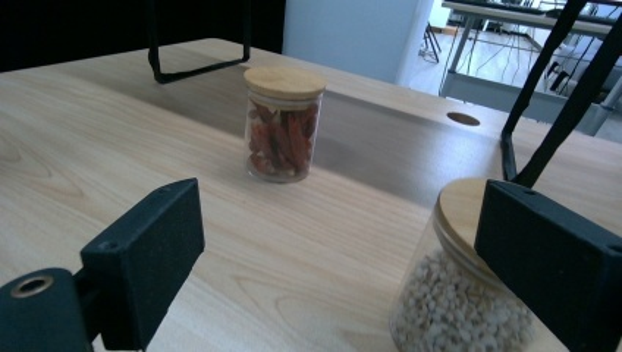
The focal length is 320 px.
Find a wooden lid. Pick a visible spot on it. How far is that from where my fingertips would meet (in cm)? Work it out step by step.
Where the fingertips would meet: pixel (336, 195), depth ~ 11.2 cm
Wooden lid: pixel (291, 84), depth ~ 20.6 cm
Ahead = object depth - fingertip depth = 20.6 - 11.2 = 9.4 cm
Right of the fingertips ~ -2.1 cm
Down from the fingertips ~ -6.6 cm
Distance = sqrt(ahead**2 + right**2 + down**2) = sqrt(9.4**2 + (-2.1)**2 + (-6.6)**2) = 11.7 cm
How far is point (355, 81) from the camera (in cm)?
49.7
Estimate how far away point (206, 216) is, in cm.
18.8
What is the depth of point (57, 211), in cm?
17.5
